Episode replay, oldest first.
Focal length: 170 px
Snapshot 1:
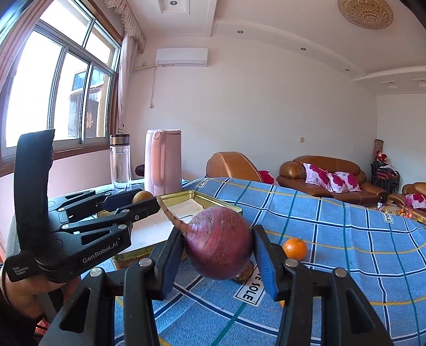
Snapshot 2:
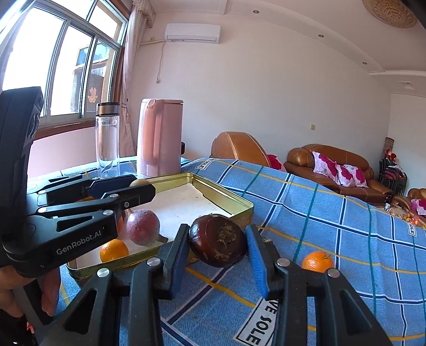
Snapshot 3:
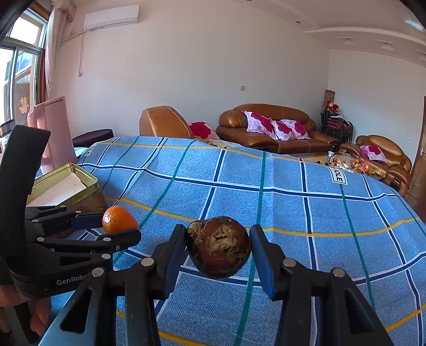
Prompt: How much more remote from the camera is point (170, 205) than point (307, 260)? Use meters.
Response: 0.10 m

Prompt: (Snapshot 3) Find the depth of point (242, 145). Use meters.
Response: 2.06 m

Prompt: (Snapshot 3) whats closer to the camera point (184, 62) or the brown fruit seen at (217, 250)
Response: the brown fruit seen at (217, 250)

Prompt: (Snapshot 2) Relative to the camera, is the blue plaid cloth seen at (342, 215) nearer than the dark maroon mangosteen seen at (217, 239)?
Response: no

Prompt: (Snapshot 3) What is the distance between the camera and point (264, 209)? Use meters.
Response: 0.25 m

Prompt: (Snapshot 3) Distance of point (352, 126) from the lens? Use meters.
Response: 2.82 m

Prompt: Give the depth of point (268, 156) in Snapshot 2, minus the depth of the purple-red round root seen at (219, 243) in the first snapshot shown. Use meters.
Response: 1.96 m

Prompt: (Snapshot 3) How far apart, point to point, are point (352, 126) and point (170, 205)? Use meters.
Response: 4.21 m

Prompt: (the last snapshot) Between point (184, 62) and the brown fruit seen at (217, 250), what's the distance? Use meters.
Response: 2.66 m

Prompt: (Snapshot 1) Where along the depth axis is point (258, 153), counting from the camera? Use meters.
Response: 2.71 m

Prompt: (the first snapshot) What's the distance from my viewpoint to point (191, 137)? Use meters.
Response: 2.59 m

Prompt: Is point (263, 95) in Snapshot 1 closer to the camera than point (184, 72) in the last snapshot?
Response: no

